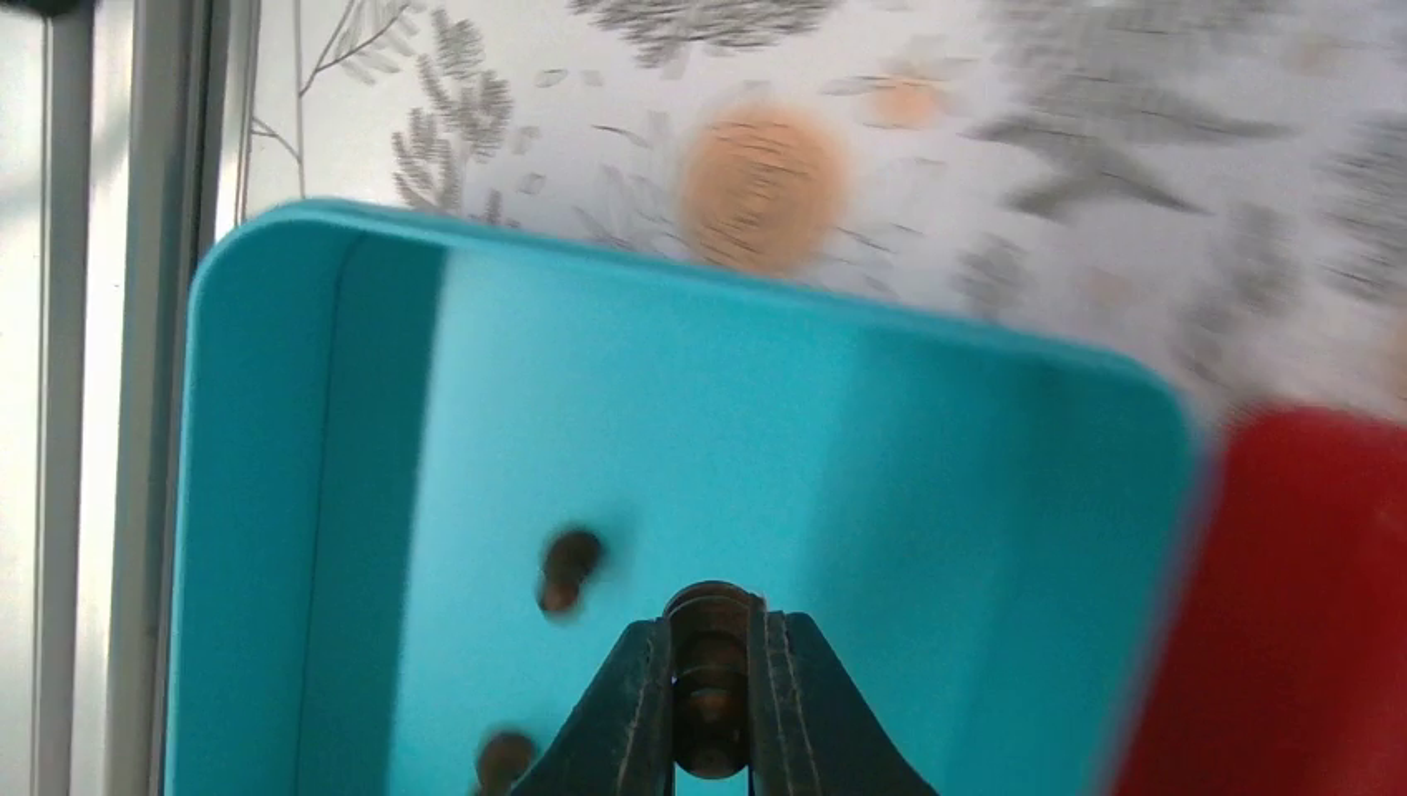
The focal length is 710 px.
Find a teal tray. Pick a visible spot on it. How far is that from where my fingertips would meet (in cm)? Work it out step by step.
Where the fingertips would meet: pixel (720, 657), depth ≈ 9.5 cm
Teal tray: pixel (472, 385), depth ≈ 17.7 cm
Ahead = object depth - fingertip depth = 17.7 - 9.5 = 8.2 cm
Right of the fingertips ≈ -6.0 cm
Down from the fingertips ≈ -3.9 cm
Straight-line distance = √(ahead² + right² + down²) = √(8.2² + (-6.0)² + (-3.9)²) = 10.9 cm
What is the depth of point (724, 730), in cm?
6.4
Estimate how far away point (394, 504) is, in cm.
18.3
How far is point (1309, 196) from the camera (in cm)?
17.8
